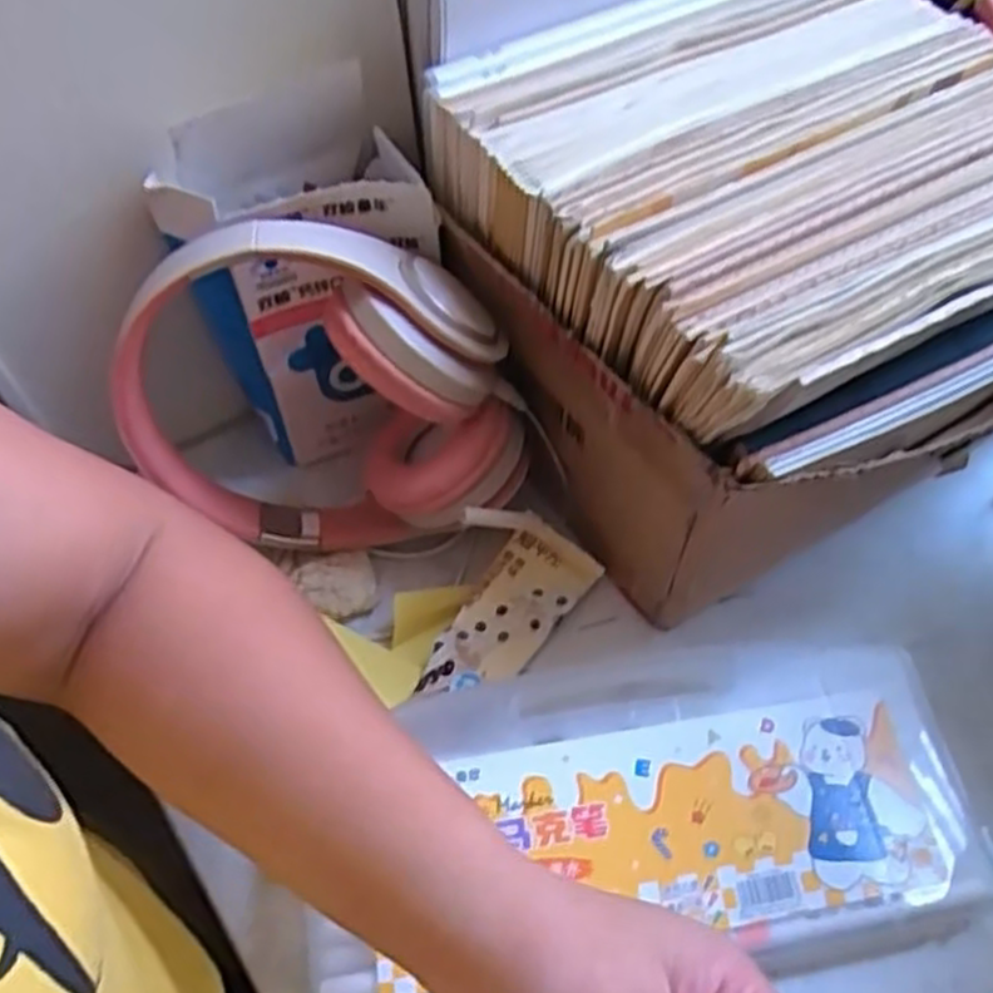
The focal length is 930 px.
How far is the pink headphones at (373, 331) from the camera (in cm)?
44.3
